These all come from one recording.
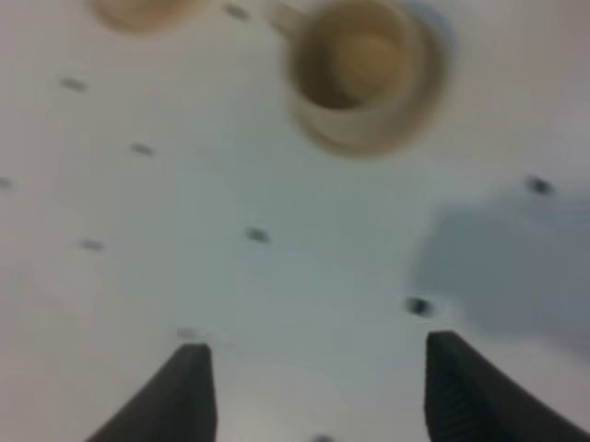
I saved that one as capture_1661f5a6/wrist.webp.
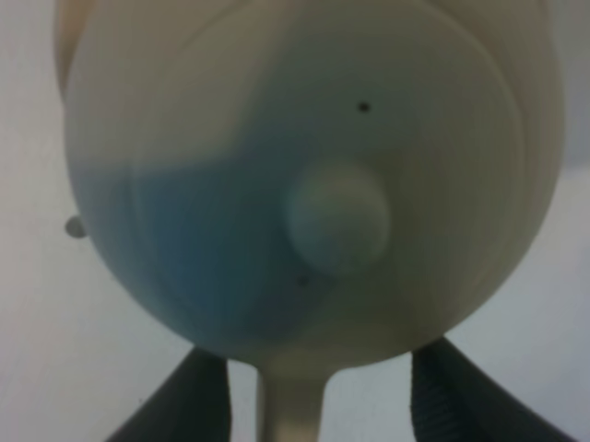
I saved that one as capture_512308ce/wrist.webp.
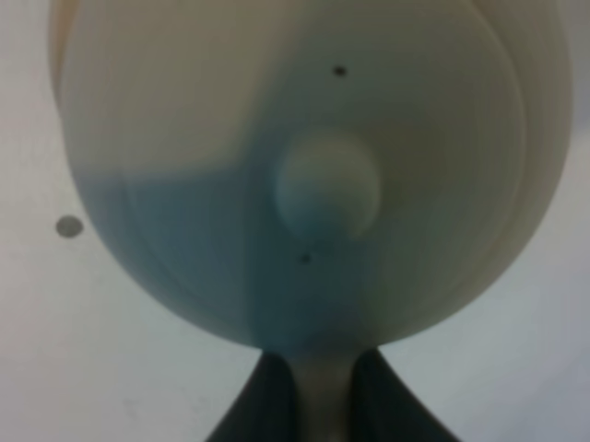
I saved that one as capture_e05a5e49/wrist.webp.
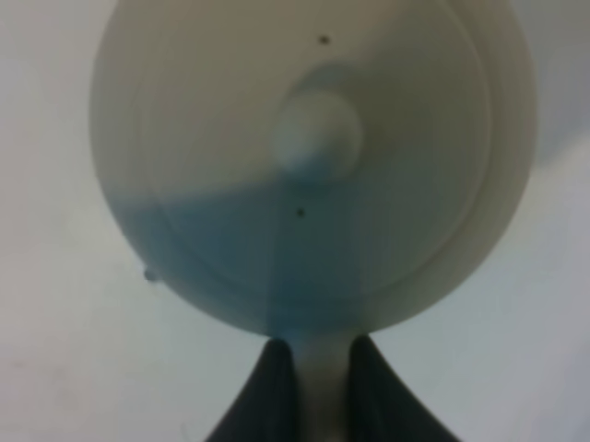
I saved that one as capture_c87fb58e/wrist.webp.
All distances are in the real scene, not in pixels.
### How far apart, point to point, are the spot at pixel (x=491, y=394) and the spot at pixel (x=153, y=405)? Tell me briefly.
They're about 12.8cm apart.

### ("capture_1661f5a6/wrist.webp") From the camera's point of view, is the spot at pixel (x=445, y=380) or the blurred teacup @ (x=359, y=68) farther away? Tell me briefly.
The blurred teacup @ (x=359, y=68) lies farther out.

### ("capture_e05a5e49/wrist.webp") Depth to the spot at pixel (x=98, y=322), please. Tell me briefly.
16.3cm, roughly.

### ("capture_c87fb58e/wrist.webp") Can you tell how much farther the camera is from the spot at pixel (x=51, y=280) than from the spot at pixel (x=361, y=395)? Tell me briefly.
Roughly 9.2cm farther from the camera.

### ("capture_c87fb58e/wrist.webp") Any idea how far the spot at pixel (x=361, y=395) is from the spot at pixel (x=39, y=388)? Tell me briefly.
I get 15.0cm.

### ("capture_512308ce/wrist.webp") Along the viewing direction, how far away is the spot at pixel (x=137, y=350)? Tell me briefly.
The camera is 16.9cm from the spot at pixel (x=137, y=350).

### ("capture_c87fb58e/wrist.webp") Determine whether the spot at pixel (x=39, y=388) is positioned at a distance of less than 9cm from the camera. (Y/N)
N

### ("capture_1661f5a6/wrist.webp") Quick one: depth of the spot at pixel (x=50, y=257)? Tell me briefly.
About 29.7cm from the camera.

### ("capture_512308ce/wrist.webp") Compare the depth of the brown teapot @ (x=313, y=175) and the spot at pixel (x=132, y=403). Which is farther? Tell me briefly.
It would be the spot at pixel (x=132, y=403).

